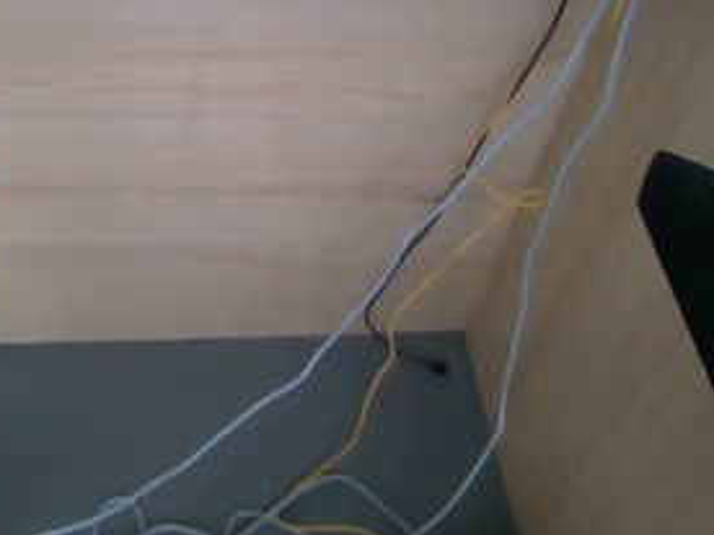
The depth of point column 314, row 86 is 0.879 meters.
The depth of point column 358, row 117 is 0.926 meters.
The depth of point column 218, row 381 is 1.159 meters.
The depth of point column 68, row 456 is 1.074 meters.
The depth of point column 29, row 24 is 0.760 meters.
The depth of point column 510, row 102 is 0.932 meters.
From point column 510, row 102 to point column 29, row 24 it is 0.497 meters.
